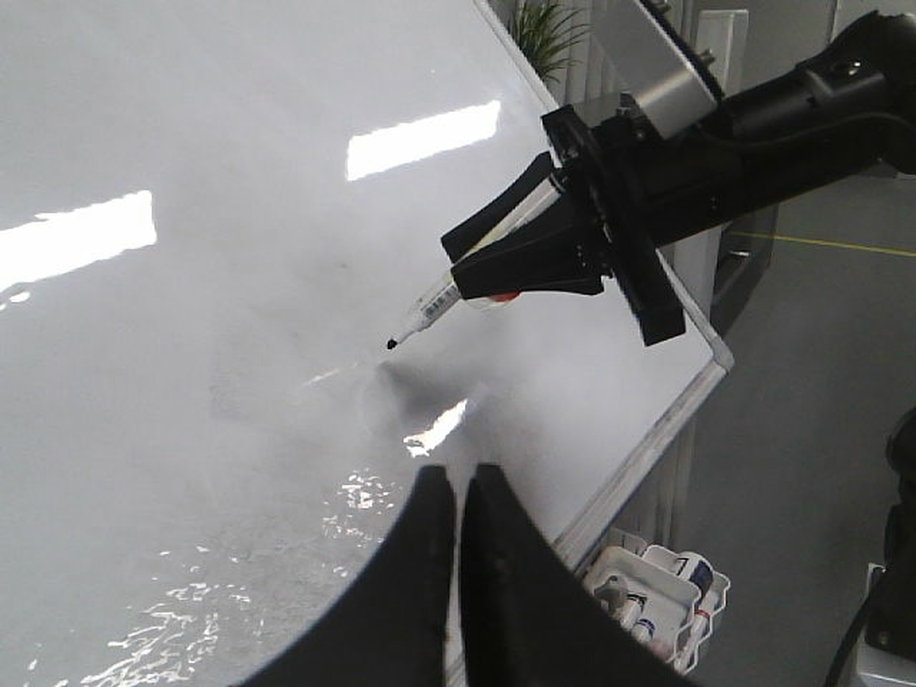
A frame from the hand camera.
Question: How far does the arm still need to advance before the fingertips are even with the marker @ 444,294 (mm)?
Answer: 250 millimeters

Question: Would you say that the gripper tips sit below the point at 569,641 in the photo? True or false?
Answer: False

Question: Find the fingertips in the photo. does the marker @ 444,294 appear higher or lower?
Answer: Higher

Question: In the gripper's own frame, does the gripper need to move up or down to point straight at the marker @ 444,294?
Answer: Down

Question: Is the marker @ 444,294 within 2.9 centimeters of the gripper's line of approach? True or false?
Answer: False

